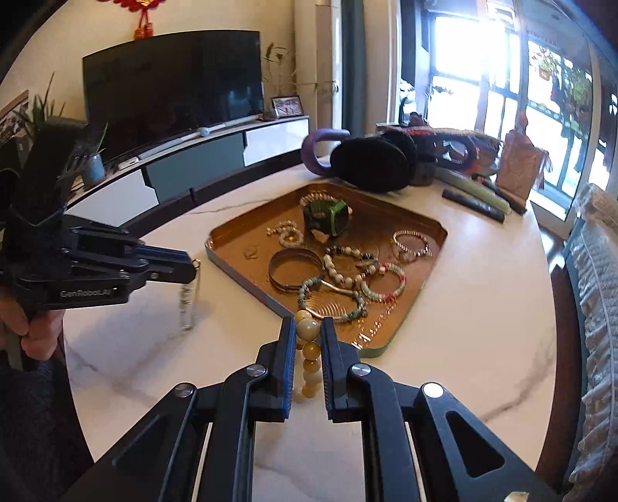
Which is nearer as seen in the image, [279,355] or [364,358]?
[279,355]

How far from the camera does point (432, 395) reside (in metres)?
0.057

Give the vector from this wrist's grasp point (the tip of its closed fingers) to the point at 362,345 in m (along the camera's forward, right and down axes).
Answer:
(0.062, 0.046, 0.034)

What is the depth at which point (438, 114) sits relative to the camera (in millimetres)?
2513

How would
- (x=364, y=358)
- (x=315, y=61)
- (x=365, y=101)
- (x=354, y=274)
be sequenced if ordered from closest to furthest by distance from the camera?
1. (x=364, y=358)
2. (x=354, y=274)
3. (x=315, y=61)
4. (x=365, y=101)

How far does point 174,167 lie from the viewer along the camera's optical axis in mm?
976

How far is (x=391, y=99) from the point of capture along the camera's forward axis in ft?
5.300

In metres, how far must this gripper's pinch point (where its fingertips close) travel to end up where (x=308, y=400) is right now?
0.072

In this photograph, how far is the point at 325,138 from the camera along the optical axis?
44.2cm

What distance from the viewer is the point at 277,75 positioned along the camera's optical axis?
126.7 cm

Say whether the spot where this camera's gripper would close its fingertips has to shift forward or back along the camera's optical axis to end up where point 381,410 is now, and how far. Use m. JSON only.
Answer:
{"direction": "back", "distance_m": 0.075}

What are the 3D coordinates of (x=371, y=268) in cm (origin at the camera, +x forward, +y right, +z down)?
(25.0, 6.9, 0.7)

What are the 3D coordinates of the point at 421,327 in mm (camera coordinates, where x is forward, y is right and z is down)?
(202, 109, 61)

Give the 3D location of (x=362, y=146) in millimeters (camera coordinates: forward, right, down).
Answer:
(342, 88, -187)

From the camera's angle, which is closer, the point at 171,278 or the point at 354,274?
the point at 171,278

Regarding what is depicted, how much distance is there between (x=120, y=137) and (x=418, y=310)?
4.448ft

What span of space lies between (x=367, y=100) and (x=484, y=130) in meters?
1.058

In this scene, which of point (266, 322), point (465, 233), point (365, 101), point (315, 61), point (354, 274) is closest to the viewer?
point (266, 322)

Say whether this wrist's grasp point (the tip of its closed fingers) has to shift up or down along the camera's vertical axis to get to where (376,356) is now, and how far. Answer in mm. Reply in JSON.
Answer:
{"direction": "down", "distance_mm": 42}

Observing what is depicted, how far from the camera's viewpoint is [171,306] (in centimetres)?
22.3

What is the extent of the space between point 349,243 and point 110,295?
0.262 metres

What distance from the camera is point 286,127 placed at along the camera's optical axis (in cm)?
138.7

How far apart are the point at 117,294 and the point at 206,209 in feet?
1.015

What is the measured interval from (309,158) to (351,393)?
1.444 ft

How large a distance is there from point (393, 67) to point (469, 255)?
2052 millimetres

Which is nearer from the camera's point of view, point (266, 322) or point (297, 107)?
point (266, 322)

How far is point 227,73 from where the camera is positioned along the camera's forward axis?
101.3 centimetres
